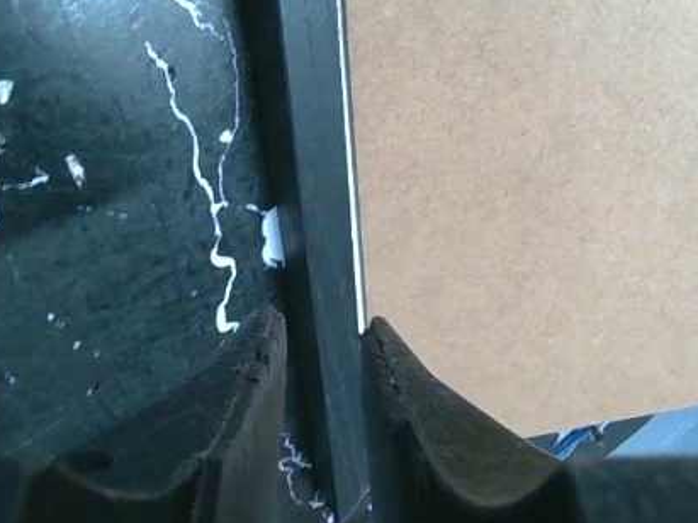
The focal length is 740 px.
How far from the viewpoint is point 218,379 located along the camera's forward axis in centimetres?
10.4

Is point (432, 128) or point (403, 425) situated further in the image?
point (432, 128)

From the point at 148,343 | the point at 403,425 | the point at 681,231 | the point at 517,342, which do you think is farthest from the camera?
the point at 517,342

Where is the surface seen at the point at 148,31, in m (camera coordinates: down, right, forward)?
(-0.049, -0.042, 0.152)

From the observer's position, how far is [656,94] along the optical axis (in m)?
0.20

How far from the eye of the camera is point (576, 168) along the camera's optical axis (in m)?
0.21

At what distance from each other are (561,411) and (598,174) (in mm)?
109

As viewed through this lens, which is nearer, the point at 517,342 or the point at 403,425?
the point at 403,425

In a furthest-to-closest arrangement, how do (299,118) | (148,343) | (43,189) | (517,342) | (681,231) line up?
(517,342) → (681,231) → (148,343) → (299,118) → (43,189)

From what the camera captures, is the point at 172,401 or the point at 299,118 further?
the point at 299,118

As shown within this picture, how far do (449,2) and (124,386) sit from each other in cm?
13.2

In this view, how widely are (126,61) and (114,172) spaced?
26 mm

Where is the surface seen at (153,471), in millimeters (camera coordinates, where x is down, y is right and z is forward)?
(20, -19, 71)

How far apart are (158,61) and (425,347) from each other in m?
0.13

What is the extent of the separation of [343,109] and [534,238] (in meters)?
0.08

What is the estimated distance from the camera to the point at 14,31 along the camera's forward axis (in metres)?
0.14

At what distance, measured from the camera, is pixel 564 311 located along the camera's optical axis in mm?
250

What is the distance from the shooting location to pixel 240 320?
216 mm

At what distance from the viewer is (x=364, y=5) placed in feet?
0.56

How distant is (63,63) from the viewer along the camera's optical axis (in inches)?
5.73

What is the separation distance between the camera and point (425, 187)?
0.675ft

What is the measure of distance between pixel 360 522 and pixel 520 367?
11.8 centimetres

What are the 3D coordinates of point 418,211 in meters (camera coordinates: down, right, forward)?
(-0.014, 0.020, 0.210)
